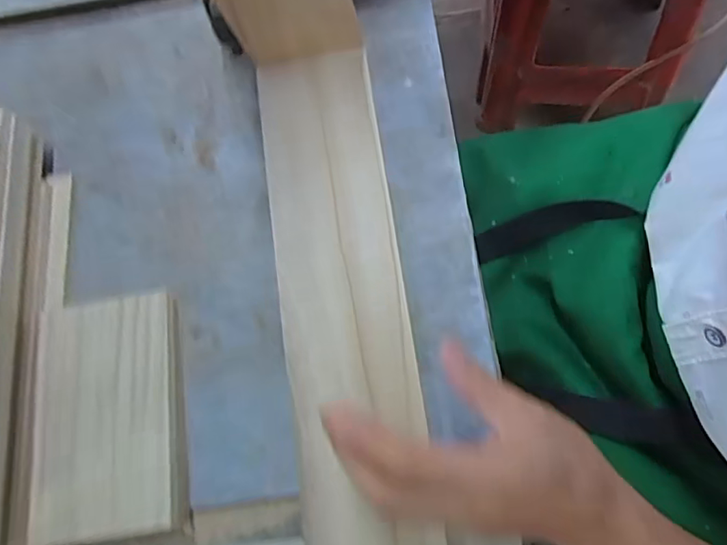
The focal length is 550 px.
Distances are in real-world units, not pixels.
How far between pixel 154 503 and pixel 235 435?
2.44 inches

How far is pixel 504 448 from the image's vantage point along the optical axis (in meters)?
0.256

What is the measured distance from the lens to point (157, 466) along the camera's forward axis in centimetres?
36.5

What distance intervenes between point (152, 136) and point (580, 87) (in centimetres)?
76.1

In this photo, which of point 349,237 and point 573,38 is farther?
point 573,38

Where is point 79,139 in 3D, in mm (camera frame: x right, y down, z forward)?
(-227, -109, 474)

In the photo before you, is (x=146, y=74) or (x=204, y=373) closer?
(x=204, y=373)

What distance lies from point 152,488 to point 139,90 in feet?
1.028

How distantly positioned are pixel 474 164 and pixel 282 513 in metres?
0.302

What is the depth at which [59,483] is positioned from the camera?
361 millimetres

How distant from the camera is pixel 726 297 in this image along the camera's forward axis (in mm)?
258

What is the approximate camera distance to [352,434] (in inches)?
10.67

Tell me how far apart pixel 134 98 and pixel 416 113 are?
0.777ft

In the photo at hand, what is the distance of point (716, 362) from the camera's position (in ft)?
0.910

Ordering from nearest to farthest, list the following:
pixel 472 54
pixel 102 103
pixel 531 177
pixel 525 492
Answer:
pixel 525 492 → pixel 531 177 → pixel 102 103 → pixel 472 54

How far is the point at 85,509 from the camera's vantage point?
1.161 feet

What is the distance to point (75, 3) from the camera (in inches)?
19.92

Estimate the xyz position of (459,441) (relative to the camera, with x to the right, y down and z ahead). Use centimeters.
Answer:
(4.6, 7.9, 25.7)

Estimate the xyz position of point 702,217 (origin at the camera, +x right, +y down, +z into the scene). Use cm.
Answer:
(18.7, -3.0, 28.3)

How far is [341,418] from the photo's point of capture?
27.9 centimetres

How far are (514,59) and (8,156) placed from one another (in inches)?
30.93

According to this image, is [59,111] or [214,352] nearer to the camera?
[214,352]

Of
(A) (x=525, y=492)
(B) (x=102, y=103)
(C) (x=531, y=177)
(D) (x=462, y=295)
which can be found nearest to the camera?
(A) (x=525, y=492)
